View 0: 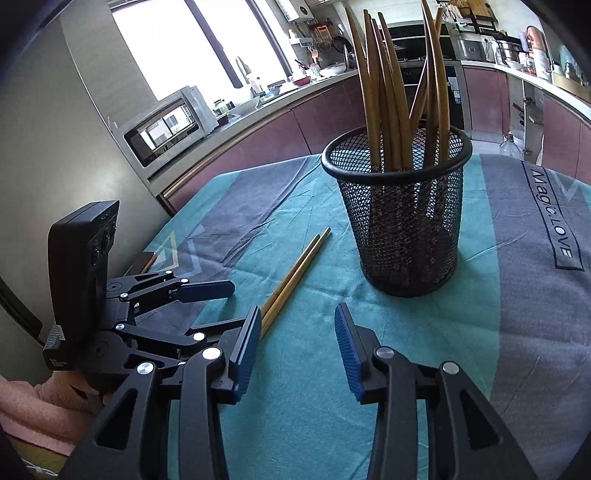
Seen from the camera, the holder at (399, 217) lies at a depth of 10 centimeters.
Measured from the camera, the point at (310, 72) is 156 centimeters away.
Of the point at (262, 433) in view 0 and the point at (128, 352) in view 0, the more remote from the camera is the point at (262, 433) in view 0.
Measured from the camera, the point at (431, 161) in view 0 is 12 centimeters away.
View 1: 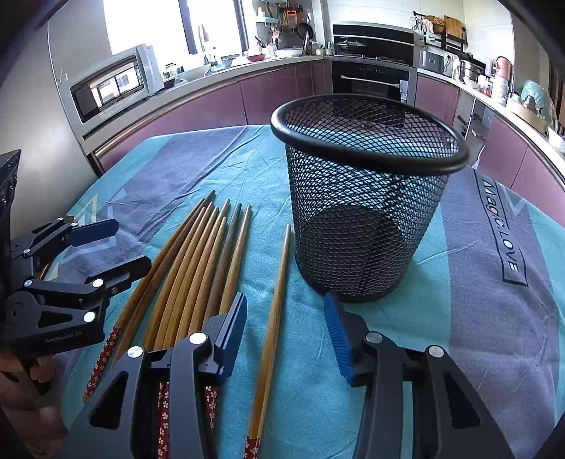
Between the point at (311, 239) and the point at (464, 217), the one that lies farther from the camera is the point at (464, 217).
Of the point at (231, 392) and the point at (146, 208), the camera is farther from the point at (146, 208).
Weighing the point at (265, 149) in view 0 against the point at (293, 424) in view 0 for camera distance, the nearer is the point at (293, 424) in view 0.
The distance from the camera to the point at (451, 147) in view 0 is 10 centimeters.
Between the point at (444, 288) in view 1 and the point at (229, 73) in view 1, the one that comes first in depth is the point at (444, 288) in view 1.
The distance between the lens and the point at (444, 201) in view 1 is 17 centimeters.
